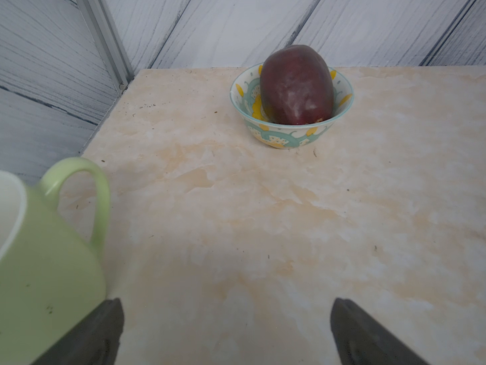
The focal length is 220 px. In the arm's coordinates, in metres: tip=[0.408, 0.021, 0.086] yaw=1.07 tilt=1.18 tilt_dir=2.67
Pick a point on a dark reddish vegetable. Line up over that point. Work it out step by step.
Dark reddish vegetable: at (297, 94)
Where the gripper would land: (225, 329)
Gap right in the picture: about 0.071 m
Gap up in the picture: about 0.156 m
Picture right, in the arm's axes = (cos(yaw), sin(yaw)) = (cos(1.07), sin(1.07)) = (0.480, 0.877)
Picture up, in the arm's axes = (-sin(yaw), cos(yaw)) = (-0.877, 0.480)
Move = gap right * picture right + gap up * picture up = 0.071 * (0.480, 0.877) + 0.156 * (-0.877, 0.480) = (-0.103, 0.137) m
Goal = tip + move = (0.408, 0.021) + (-0.103, 0.137) = (0.305, 0.158) m
Distance to move = sqrt((-0.103)^2 + 0.137^2) = 0.171 m
Lined up before the move (within 0.02 m)? 0.171 >= 0.02, so no
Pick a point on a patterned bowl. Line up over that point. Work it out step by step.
Patterned bowl: at (282, 136)
Where the gripper would land: (225, 329)
Gap right in the picture: about 0.058 m
Gap up in the picture: about 0.139 m
Picture right, in the arm's axes = (cos(yaw), sin(yaw)) = (cos(1.07), sin(1.07)) = (0.480, 0.877)
Picture up, in the arm's axes = (-sin(yaw), cos(yaw)) = (-0.877, 0.480)
Move = gap right * picture right + gap up * picture up = 0.058 * (0.480, 0.877) + 0.139 * (-0.877, 0.480) = (-0.094, 0.118) m
Goal = tip + move = (0.408, 0.021) + (-0.094, 0.118) = (0.314, 0.139) m
Distance to move = sqrt((-0.094)^2 + 0.118^2) = 0.151 m
Lined up before the move (within 0.02 m)? 0.151 >= 0.02, so no
